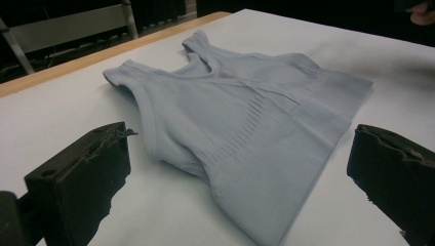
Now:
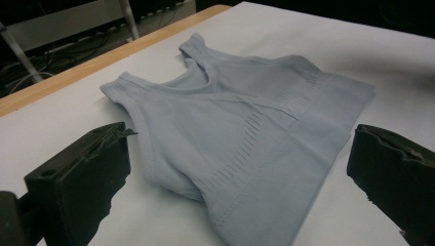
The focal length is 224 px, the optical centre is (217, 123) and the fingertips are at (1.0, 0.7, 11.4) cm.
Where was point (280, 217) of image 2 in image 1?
[283, 194]
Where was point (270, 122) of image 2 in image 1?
[272, 105]
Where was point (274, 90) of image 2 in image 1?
[275, 81]
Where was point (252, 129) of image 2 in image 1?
[255, 111]
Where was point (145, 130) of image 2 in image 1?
[148, 107]
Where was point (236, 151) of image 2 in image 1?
[239, 130]
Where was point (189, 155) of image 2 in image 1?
[191, 131]
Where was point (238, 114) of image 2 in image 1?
[241, 97]
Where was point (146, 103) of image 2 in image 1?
[149, 83]
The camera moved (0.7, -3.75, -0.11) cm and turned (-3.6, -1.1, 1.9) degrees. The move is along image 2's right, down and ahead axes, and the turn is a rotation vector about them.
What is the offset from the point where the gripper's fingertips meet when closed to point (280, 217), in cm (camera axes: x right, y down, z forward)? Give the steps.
Match in image 1: (283, 194)
Lens distortion: small
Without the rotation = (283, 194) rotated by (3.6, 1.1, -1.9) degrees = (289, 177)
Disparity in y = 177 − 217 = -40 px
Pixels from centre = 177 − 123 = 54 px
Depth = (focal length × move down − pixels from centre × move ahead) / disparity = (224 × (-3.75) − 54 × (-0.11)) / (-40) = (-840 − (-5.94)) / (-40) = -834.06 / (-40) = 20.9 cm
Right of the camera ≈ 6.0 cm
Down from the camera ≈ 8.9 cm
Offset = (right, down, depth) − fingertips = (6.0, 8.9, 20.9) − (1.0, 0.7, 11.4) = (5.0, 8.2, 9.5) cm
Between the fingers? no
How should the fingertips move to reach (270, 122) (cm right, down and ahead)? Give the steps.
Match in image 1: (272, 105)
Lens distortion: small
Without the rotation = (272, 105) rotated by (3.6, 1.1, -1.9) degrees = (276, 89)
Disparity in y = 89 − 122 = -33 px
Pixels from centre = 89 − 123 = -34 px
Depth = (focal length × move down − pixels from centre × move ahead) / disparity = (224 × (-3.75) − (-34) × (-0.11)) / (-33) = (-840 − 3.74) / (-33) = -843.74 / (-33) = 25.6 cm
Right of the camera = (x − centre x) × depth / focal length = (270 − 217) × 25.6 / 224 = 6.1 cm
Down from the camera = (y − centre y) × depth / focal length = (122 − 123) × 25.6 / 224 = -0.1 cm
Offset = (right, down, depth) − fingertips = (6.1, -0.1, 25.6) − (1.0, 0.7, 11.4) = (5.1, -0.8, 14.2) cm
Between the fingers? no
